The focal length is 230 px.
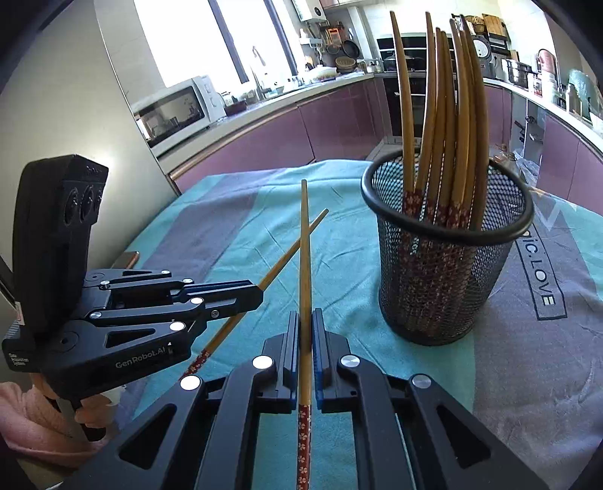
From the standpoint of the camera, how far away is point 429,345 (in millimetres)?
127

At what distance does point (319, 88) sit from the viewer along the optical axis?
1038 millimetres

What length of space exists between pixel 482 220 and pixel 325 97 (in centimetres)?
136.6

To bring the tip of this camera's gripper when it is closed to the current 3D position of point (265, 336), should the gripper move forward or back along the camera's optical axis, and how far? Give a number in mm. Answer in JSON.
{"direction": "forward", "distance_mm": 39}

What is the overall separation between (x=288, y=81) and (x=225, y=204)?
1.926m

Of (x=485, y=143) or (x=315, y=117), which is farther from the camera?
(x=315, y=117)

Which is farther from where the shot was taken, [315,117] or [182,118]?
[315,117]

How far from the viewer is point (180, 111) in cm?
67.0

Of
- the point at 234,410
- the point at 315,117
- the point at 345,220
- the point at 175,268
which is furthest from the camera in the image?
the point at 315,117

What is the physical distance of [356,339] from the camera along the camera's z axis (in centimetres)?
14.8

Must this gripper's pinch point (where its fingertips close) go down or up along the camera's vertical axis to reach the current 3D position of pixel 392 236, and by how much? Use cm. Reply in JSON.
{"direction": "up", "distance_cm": 4.8}

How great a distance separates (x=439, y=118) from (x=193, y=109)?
3.157 ft

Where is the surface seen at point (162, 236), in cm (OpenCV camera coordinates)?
(-24.0, -4.2, 34.3)

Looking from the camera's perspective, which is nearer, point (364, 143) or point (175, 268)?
point (175, 268)

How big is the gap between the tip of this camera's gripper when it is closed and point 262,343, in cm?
5.3

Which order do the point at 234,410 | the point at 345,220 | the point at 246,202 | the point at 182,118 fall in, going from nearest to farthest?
the point at 234,410
the point at 345,220
the point at 246,202
the point at 182,118

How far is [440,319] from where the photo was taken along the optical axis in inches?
4.32

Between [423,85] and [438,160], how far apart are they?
2271mm

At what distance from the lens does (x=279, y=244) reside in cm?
23.9

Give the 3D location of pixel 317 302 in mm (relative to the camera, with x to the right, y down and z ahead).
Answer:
(11, 32, 177)

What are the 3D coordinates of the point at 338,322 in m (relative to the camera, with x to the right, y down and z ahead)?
(0.025, 0.044, 0.160)

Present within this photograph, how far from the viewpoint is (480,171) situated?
9.3 cm

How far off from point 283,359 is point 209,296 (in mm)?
71

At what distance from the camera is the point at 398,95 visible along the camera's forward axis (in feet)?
5.400

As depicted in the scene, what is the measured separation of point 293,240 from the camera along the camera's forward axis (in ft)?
0.781

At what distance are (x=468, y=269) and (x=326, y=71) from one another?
217.1 centimetres

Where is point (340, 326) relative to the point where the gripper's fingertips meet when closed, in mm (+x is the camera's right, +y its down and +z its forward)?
(25, 9, 29)
